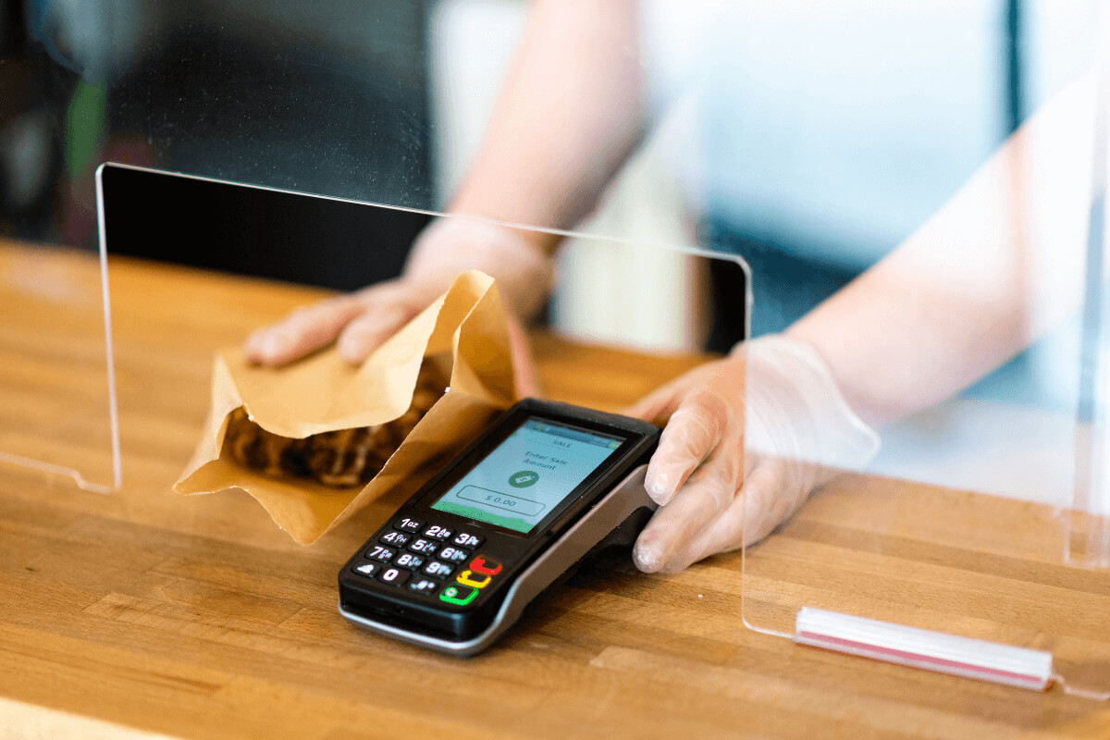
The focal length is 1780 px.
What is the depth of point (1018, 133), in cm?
80.4
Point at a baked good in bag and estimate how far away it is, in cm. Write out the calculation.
Location: (329, 445)
Edge pixels: (232, 458), (443, 391)
Span in the image = sqrt((443 - 232)^2 + (458 - 391)^2) = 221 px
True span: about 11.9 cm
Distance = focal length * true span / span in the image = 1780 * 11.9 / 221 = 95.8 cm
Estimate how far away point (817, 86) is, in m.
0.819
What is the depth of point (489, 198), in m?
0.928
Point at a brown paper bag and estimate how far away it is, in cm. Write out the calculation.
Location: (363, 404)
Edge pixels: (177, 490), (506, 340)
Span in the image = sqrt((506 - 177)^2 + (490 - 340)^2) = 362 px
True span: about 19.1 cm
Distance = focal length * true span / span in the image = 1780 * 19.1 / 362 = 93.9 cm
